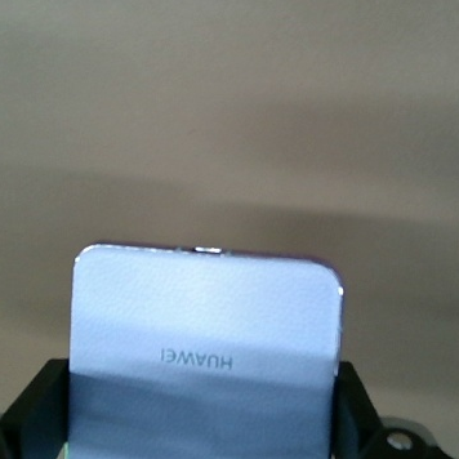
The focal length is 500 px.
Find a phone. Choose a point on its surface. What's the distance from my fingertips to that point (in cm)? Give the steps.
Where the fingertips would meet: at (205, 379), depth ≈ 16.4 cm
Phone: at (206, 347), depth ≈ 13.3 cm
Forward = object depth - fingertip depth = 13.3 - 16.4 = -3.1 cm
Right of the fingertips ≈ 0.3 cm
Down from the fingertips ≈ -2.0 cm
Distance = √(forward² + right² + down²) = √((-3.1)² + 0.3² + (-2.0)²) = 3.7 cm
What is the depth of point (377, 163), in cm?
22.4
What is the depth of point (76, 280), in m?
0.138
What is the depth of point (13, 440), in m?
0.115
